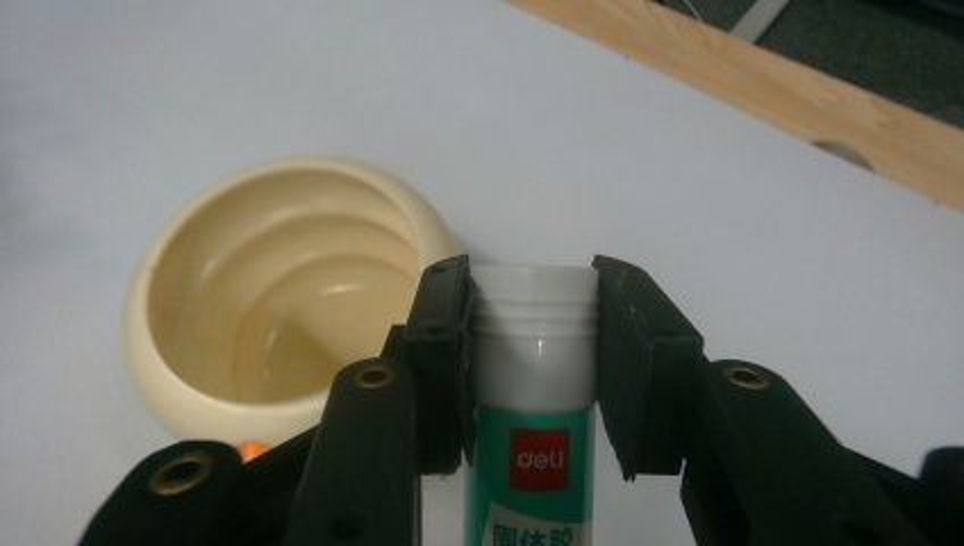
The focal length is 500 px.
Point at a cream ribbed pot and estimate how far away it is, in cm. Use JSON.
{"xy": [283, 296], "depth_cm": 21.7}
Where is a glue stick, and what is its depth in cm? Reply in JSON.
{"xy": [535, 385], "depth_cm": 8.9}
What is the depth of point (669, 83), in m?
0.324
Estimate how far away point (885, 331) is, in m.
0.244
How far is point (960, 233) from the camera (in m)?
0.273
